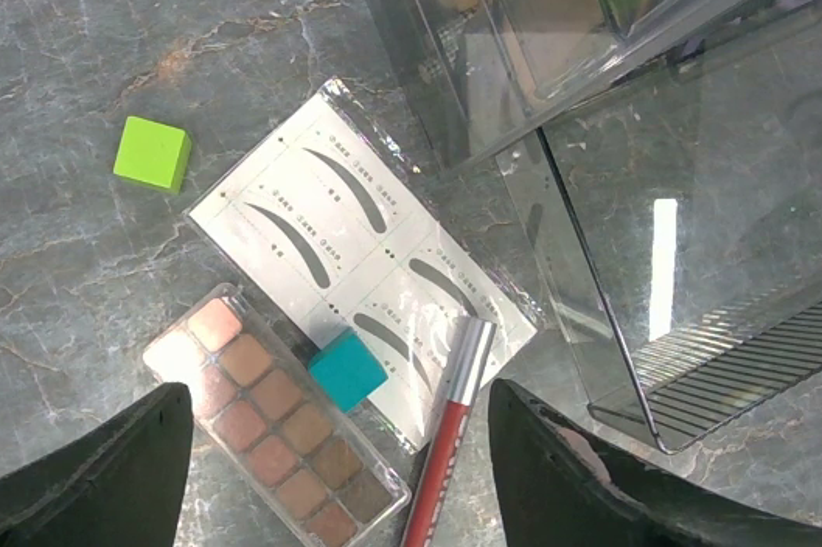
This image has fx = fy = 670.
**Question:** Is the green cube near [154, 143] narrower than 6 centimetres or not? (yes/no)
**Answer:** Yes

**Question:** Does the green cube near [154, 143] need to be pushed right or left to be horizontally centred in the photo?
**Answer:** Right

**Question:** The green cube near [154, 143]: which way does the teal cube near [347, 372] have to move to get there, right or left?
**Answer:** Left

